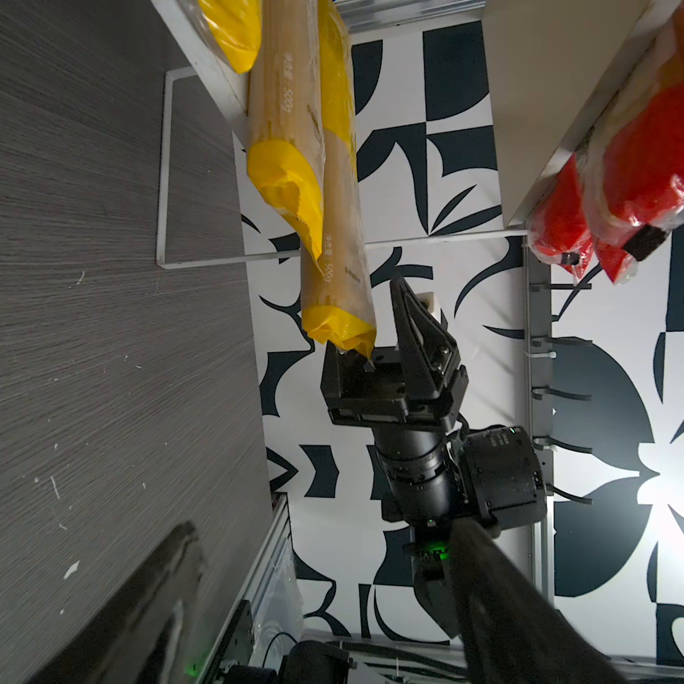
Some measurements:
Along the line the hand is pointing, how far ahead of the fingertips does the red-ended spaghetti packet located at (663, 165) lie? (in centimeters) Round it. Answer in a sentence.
Along where the gripper points, the separation between its tips and the red-ended spaghetti packet located at (663, 165) is 9 cm.
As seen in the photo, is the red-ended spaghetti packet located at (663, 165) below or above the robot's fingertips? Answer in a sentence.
The red-ended spaghetti packet located at (663, 165) appears above the robot's fingertips in the photo.
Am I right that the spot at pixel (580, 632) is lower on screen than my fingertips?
Yes.
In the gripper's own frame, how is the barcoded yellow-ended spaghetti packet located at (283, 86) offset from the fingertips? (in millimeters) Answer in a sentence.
The gripper should go 16 mm to the left, 102 mm up and 147 mm forward.
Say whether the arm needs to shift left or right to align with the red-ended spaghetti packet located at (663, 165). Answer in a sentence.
To grasp the red-ended spaghetti packet located at (663, 165), the jaws have to slide right.
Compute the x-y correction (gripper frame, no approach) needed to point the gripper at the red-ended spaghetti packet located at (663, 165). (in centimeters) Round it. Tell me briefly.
You'd move 13 cm to the right and 7 cm up.
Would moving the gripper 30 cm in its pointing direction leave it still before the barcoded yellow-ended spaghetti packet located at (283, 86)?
No
